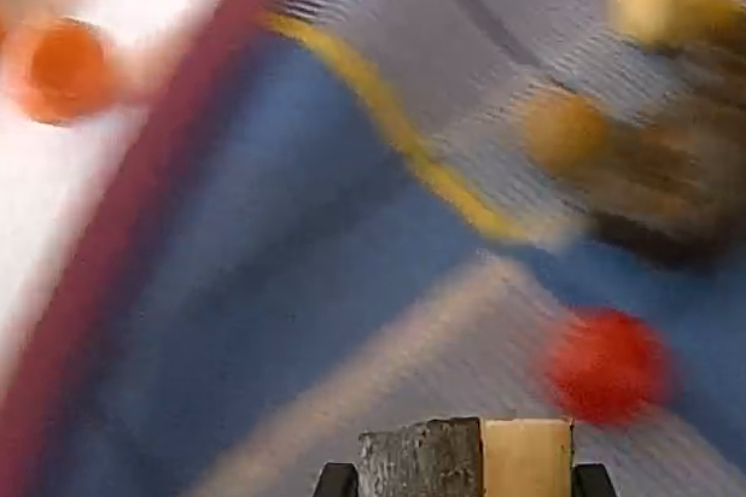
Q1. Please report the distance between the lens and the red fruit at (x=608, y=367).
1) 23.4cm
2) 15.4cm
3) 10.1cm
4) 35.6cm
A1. 2)

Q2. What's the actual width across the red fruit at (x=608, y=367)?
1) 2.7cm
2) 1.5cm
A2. 1)

